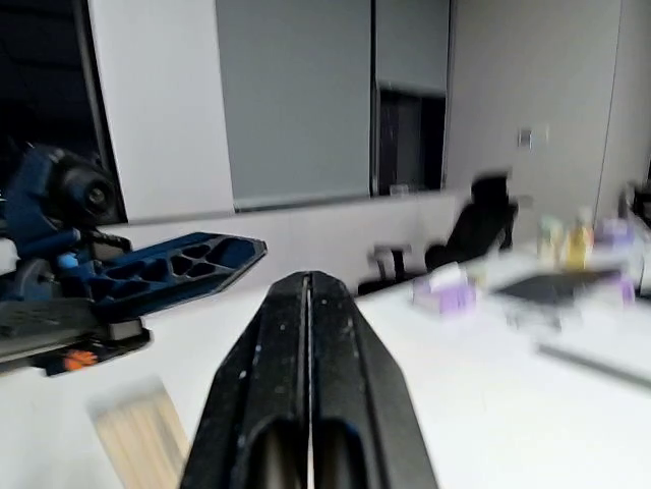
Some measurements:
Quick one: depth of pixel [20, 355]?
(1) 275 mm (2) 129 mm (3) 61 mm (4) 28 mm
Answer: (2)
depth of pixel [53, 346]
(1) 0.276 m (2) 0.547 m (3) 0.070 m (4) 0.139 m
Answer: (4)
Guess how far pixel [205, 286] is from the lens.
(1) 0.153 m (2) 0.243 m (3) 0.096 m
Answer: (1)
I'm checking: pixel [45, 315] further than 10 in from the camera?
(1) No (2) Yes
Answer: (1)
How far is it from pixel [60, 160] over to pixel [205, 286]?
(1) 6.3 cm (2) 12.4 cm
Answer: (2)
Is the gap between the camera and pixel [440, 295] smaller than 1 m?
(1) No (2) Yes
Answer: (2)
